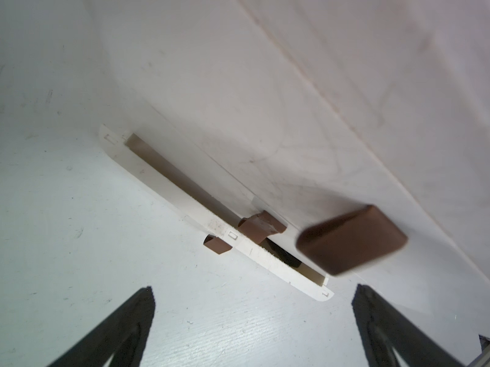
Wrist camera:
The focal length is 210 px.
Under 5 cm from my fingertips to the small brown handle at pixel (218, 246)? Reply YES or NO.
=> NO
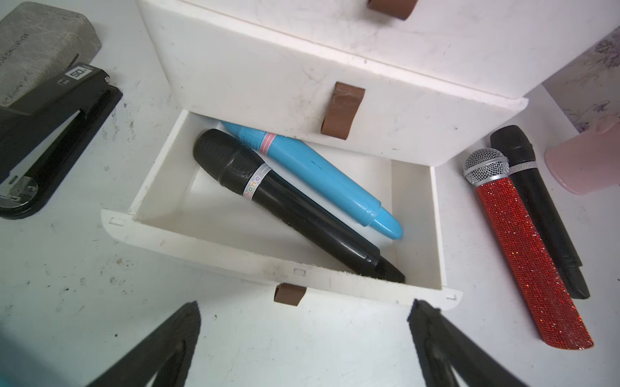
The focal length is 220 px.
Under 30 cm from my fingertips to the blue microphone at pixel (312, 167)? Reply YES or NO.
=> YES
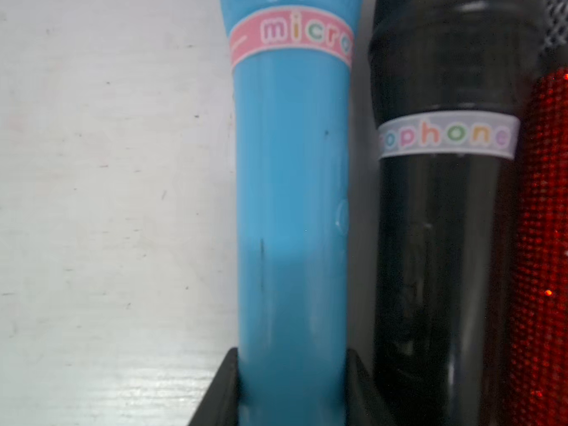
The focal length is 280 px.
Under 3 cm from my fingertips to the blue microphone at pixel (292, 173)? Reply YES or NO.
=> NO
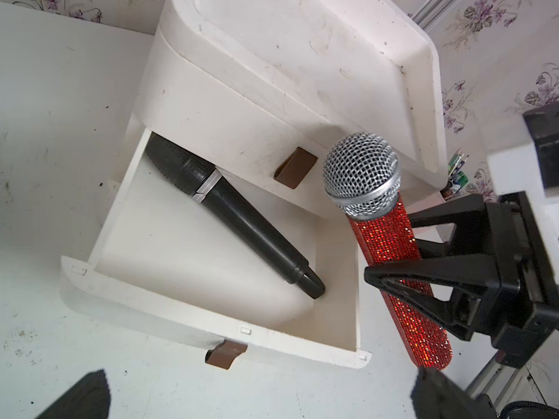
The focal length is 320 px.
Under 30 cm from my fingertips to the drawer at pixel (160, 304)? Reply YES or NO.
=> YES
